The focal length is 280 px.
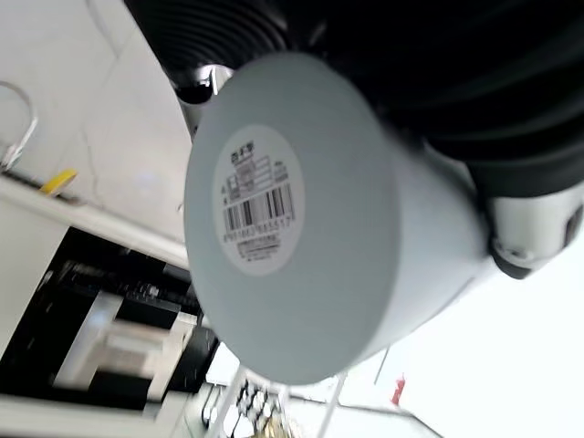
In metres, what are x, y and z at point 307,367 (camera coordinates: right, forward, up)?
(0.002, 0.062, -0.029)

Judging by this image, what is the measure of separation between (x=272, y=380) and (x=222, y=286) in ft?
0.090

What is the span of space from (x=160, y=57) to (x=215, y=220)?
0.051 m

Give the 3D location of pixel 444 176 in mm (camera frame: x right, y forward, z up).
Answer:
(32, 63, 13)

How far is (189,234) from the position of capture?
9.0 cm

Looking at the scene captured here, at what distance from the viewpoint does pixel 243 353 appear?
7.5cm

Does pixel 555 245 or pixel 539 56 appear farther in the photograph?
pixel 555 245

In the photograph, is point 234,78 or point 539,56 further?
point 234,78

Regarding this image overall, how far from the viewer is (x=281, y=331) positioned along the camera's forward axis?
6.5 cm

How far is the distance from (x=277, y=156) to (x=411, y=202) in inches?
1.15

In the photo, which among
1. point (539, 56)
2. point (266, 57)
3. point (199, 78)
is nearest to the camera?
point (539, 56)

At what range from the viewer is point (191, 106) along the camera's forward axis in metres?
0.099

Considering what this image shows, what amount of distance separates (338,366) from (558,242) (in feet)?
0.214

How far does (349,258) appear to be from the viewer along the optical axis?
0.171 ft

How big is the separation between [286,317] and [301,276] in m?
0.011

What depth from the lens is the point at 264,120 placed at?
6.4cm

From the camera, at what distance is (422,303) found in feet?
0.207

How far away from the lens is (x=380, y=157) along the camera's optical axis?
0.048 metres

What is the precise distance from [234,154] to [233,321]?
0.044 meters

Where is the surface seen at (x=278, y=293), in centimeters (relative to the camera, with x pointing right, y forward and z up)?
(-0.4, 6.5, -1.3)

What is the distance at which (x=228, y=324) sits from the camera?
3.08 inches

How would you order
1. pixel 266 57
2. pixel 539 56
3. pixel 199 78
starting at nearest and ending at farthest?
pixel 539 56 < pixel 266 57 < pixel 199 78

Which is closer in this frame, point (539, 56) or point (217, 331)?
point (539, 56)
